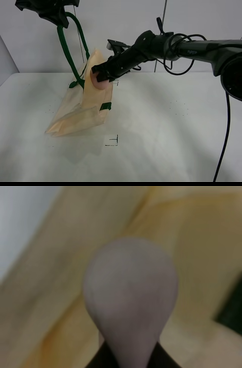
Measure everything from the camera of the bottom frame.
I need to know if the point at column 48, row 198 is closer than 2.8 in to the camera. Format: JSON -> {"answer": false}
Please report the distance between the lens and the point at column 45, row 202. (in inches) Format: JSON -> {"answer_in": 5.9}
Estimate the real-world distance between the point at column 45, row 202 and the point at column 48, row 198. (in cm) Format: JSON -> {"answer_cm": 0.3}
